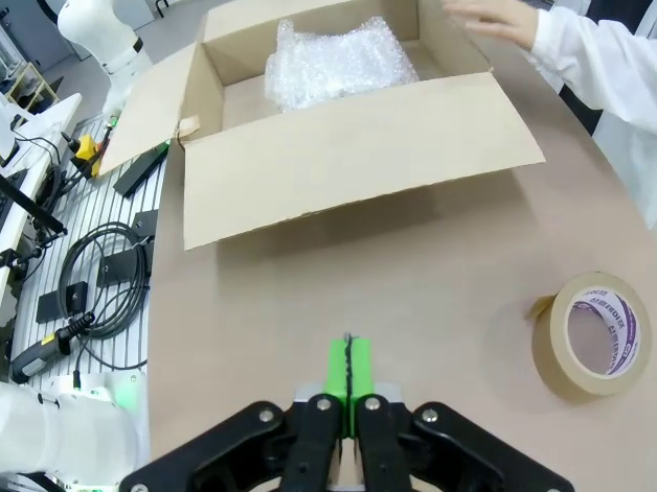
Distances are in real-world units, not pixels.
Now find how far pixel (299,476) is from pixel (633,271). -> Approx. 38.6 centimetres.
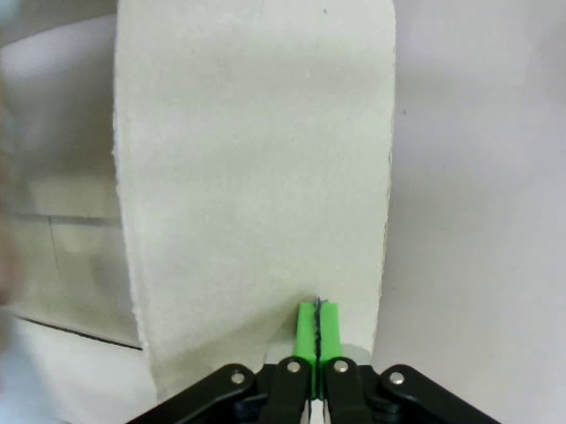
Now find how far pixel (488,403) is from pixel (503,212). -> Approx. 14.2 centimetres.
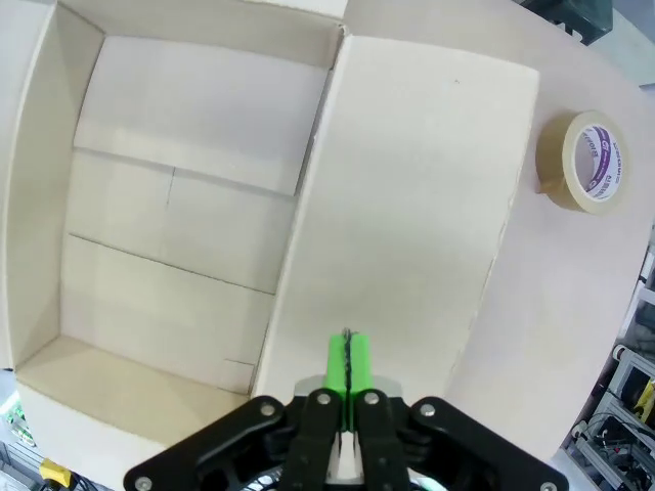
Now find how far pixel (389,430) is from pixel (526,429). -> Approx. 43.3 centimetres.
